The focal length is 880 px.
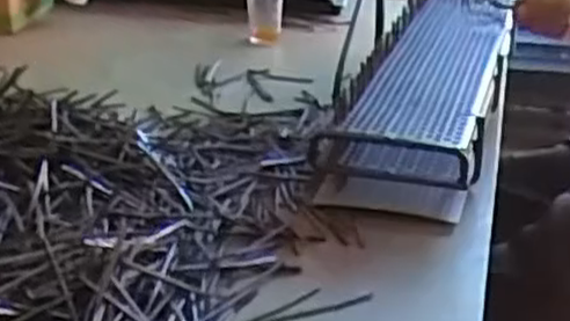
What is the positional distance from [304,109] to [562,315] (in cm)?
40.3

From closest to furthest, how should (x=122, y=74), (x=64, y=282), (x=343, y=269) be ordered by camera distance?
1. (x=64, y=282)
2. (x=343, y=269)
3. (x=122, y=74)

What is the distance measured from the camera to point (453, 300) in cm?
73.4

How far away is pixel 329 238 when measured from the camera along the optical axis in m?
0.814

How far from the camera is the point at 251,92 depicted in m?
1.188

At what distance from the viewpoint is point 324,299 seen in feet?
2.369

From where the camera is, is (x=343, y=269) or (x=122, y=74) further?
(x=122, y=74)

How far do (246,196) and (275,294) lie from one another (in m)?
0.163

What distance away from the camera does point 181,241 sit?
2.493 ft

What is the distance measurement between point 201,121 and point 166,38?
1.582 ft

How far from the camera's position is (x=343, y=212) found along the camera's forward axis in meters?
0.857

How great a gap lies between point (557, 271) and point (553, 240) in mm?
32

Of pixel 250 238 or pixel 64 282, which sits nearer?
pixel 64 282

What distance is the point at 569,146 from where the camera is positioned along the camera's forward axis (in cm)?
114.8

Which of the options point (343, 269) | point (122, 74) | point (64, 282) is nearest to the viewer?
point (64, 282)

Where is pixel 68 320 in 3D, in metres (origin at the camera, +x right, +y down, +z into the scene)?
(-0.157, 0.116, 0.658)

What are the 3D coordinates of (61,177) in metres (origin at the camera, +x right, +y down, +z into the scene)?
(-0.195, 0.015, 0.784)

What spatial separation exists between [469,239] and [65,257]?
368 millimetres

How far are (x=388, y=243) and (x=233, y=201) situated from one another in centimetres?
16.0

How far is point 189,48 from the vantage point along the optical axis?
5.010 ft

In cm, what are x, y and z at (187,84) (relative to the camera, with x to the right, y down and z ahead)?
(-13.5, -10.6, 122.6)

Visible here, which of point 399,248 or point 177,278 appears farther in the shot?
point 399,248

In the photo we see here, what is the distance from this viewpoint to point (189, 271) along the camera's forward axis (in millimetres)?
731
